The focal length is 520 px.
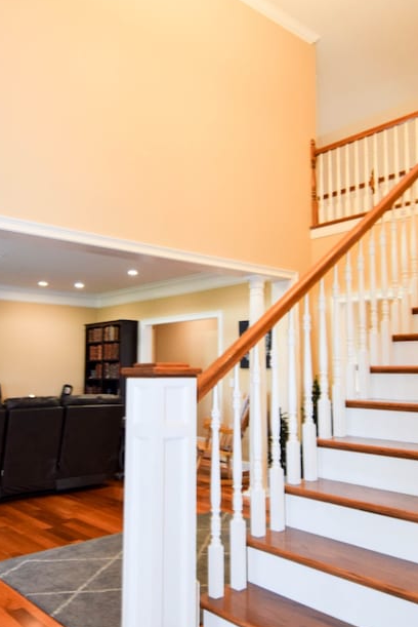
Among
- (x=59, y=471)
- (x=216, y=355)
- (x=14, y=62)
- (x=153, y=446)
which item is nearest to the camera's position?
(x=153, y=446)

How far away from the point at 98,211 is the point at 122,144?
0.61 m

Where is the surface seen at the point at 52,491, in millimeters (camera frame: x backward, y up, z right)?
(-5402, -1861, -1636)

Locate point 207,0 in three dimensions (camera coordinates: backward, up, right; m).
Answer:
(-4.92, 2.95, -0.01)

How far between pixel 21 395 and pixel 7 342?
3.17 ft

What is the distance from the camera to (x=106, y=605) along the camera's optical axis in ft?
9.21

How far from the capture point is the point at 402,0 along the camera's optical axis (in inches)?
208

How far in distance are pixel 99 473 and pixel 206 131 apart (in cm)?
365

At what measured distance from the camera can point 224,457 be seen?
6354 mm

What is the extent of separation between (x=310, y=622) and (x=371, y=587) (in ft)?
0.86

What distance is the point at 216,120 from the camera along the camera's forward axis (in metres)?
4.77

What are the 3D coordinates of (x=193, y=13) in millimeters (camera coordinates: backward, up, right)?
(-4772, 2743, -143)

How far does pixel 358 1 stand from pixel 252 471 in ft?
17.3

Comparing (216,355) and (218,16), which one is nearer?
(218,16)

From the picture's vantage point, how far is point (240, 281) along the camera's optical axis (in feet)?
22.7

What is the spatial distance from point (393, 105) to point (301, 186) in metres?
2.37

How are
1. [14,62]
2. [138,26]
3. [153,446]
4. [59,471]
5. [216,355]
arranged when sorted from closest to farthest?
[153,446]
[14,62]
[138,26]
[59,471]
[216,355]

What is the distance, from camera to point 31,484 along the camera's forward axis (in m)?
5.08

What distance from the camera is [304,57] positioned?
583cm

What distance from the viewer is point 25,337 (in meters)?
9.05

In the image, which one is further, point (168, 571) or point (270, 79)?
point (270, 79)

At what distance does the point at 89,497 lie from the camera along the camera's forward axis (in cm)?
524
